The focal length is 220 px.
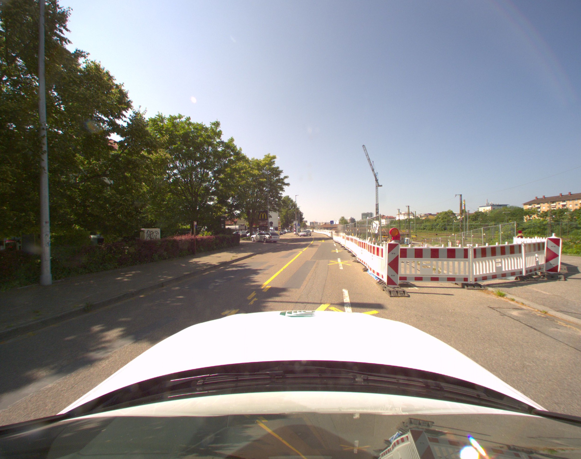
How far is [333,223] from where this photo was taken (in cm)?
3885

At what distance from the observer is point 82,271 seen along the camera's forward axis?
23.5 feet

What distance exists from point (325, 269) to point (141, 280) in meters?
6.10

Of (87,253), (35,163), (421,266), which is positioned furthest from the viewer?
(421,266)

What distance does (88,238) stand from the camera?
515 inches

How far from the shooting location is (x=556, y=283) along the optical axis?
5.73 m

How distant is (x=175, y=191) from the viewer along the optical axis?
24.3m

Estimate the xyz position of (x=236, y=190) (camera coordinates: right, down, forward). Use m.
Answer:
(-6.95, -4.46, 26.04)

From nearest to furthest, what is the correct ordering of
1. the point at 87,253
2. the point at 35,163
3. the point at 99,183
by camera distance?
1. the point at 35,163
2. the point at 87,253
3. the point at 99,183

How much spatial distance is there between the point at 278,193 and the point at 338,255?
23.4 metres

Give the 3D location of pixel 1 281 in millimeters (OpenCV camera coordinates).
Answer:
(-7264, 1310, 5385)

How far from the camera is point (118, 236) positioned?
1103 centimetres

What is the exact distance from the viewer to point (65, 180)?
652cm

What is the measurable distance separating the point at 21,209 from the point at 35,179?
3.08ft

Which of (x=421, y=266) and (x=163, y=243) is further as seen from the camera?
(x=163, y=243)

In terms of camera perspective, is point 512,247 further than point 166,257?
No

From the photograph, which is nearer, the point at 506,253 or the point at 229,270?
the point at 506,253

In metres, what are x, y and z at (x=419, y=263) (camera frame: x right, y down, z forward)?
(5.42, 1.51, 9.41)

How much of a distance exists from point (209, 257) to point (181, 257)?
4.90ft

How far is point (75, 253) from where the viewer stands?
692 centimetres

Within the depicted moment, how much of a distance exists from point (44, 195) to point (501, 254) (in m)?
12.8

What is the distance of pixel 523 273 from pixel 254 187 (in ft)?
97.2

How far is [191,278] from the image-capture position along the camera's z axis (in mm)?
7724
